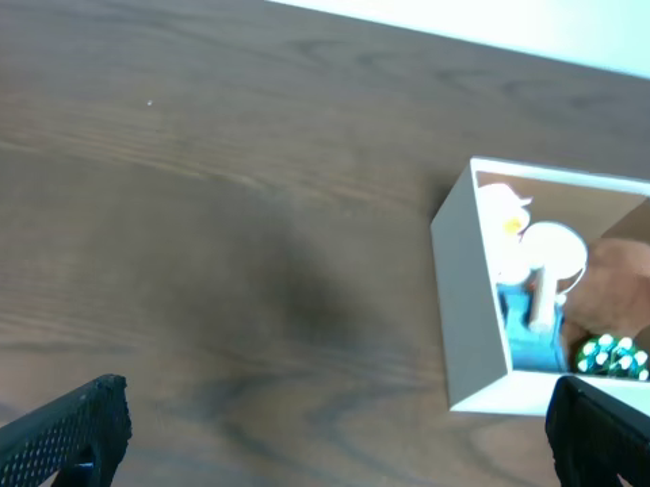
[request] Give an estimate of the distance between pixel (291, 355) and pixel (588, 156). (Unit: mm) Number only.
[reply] 461
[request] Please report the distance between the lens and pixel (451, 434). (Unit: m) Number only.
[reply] 0.346
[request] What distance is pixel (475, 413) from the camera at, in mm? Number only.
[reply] 358
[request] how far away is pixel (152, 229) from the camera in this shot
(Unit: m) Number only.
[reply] 0.405
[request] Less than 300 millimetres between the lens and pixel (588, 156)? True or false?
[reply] False
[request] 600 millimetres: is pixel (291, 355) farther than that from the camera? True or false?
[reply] False
